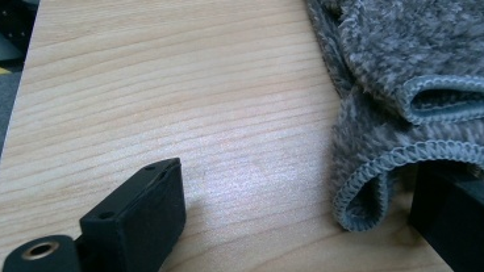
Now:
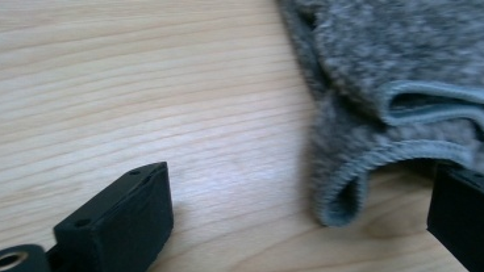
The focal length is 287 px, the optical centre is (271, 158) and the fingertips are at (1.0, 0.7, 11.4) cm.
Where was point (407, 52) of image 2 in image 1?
[438, 44]
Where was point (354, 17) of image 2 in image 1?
[383, 9]
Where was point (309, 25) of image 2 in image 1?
[335, 21]
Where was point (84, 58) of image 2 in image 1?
[119, 64]
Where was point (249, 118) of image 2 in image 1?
[272, 119]
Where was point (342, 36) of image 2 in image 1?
[368, 30]
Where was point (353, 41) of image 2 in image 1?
[379, 34]
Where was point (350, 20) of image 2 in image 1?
[378, 12]
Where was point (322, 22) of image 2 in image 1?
[347, 17]
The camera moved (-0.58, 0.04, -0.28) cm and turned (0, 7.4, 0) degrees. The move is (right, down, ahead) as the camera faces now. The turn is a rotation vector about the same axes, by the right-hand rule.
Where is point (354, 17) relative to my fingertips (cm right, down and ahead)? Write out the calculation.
Match in image 1: (383, 9)
Lens distortion: small
Without the rotation = (383, 9) rotated by (0, -7.4, 0) degrees = (342, 15)
Disparity in x = 342 − 354 = -12 px
Pixels from centre = 342 − 271 = 71 px
Depth = (focal length × move right − pixels from centre × move ahead) / disparity = (287 × (-0.58) − 71 × (-0.28)) / (-12) = (-166.46 − (-19.88)) / (-12) = -146.58 / (-12) = 12.2 cm
Right of the camera = (x − centre x) × depth / focal length = (354 − 271) × 12.2 / 287 = 3.5 cm
Down from the camera = (y − centre y) × depth / focal length = (17 − 158) × 12.2 / 287 = -6.0 cm
Offset = (right, down, depth) − fingertips = (3.5, -6.0, 12.2) − (1.0, 0.7, 11.4) = (2.5, -6.7, 0.8) cm
Between the fingers? no
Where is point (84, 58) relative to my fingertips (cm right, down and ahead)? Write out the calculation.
Match in image 1: (119, 64)
Lens distortion: small
Without the rotation = (119, 64) rotated by (0, -7.4, 0) degrees = (68, 56)
Disparity in x = 68 − 84 = -16 px
Pixels from centre = 68 − 271 = -203 px
Depth = (focal length × move right − pixels from centre × move ahead) / disparity = (287 × (-0.58) − (-203) × (-0.28)) / (-16) = (-166.46 − 56.84) / (-16) = -223.3 / (-16) = 14.0 cm
Right of the camera = (x − centre x) × depth / focal length = (84 − 271) × 14.0 / 287 = -9.1 cm
Down from the camera = (y − centre y) × depth / focal length = (58 − 158) × 14.0 / 287 = -4.9 cm
Offset = (right, down, depth) − fingertips = (-9.1, -4.9, 14.0) − (1.0, 0.7, 11.4) = (-10.1, -5.6, 2.6) cm
Between the fingers? no
